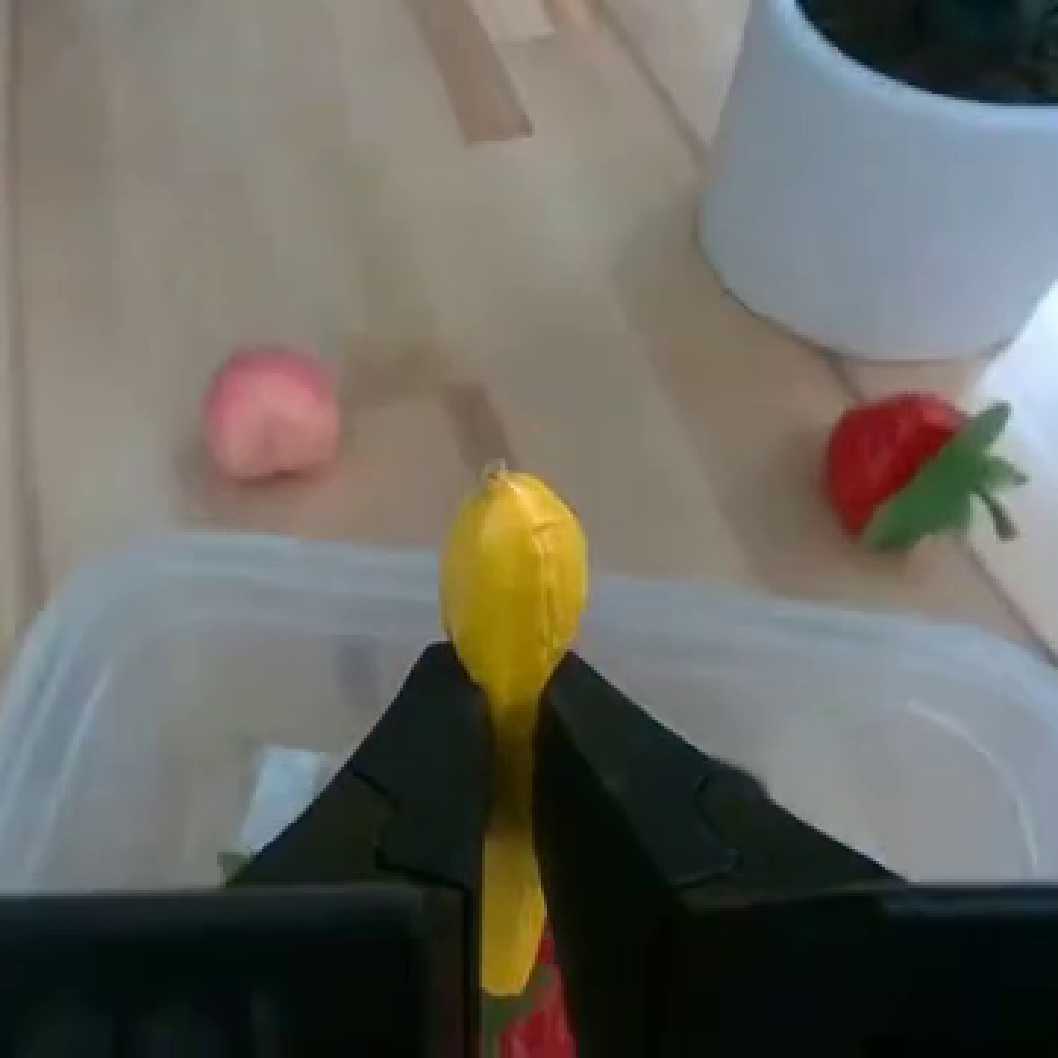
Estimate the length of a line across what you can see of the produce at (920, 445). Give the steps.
Physical size ≈ 3.1 cm
Edge pixels: (917, 396), (928, 534)
Size in the image = sqrt((928 - 917)^2 + (534 - 396)^2) = 138 px
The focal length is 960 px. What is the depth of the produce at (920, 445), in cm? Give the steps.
Depth = focal length * physical size / size in the image = 960 * 3.1 / 138 = 21.6 cm
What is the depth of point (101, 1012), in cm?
3.6
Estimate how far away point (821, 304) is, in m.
0.251
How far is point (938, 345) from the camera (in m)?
0.251
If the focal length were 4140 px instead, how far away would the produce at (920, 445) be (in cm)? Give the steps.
Depth = focal length * physical size / size in the image = 4140 * 3.1 / 138 = 93.0 cm
